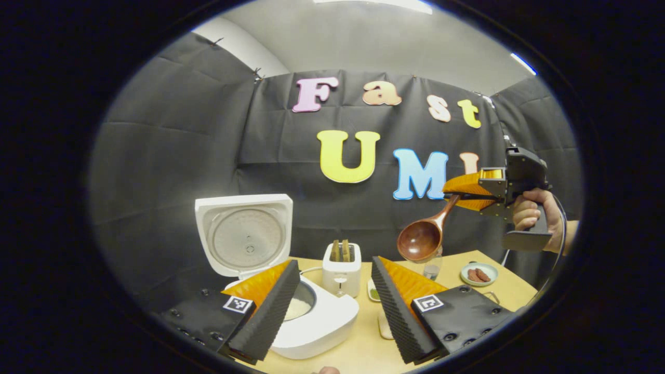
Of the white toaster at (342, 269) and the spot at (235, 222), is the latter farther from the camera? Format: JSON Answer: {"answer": false}
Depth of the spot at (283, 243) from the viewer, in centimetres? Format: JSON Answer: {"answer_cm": 46.1}
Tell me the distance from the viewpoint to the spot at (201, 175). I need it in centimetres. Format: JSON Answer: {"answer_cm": 64.9}
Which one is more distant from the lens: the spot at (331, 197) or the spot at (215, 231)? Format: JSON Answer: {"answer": "spot at (331, 197)"}
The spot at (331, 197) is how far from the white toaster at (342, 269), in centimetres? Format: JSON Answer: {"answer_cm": 48.8}
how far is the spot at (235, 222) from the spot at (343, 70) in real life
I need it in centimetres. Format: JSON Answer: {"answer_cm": 123.0}
